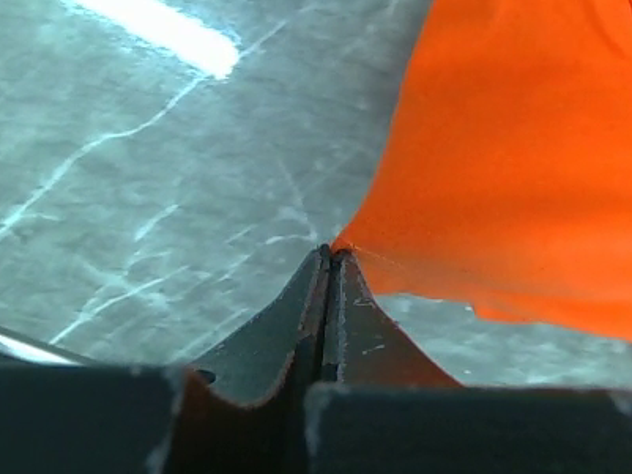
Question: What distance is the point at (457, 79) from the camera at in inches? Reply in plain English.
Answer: 10.5 inches from the camera.

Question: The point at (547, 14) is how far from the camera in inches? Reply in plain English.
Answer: It's roughly 9.9 inches from the lens.

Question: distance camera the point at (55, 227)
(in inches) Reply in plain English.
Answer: Approximately 11.5 inches.

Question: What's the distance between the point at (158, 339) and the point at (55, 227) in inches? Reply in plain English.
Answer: Somewhere around 3.1 inches.

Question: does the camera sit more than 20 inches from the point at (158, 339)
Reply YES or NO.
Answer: NO.

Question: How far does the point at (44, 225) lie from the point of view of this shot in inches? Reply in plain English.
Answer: Looks like 11.5 inches.

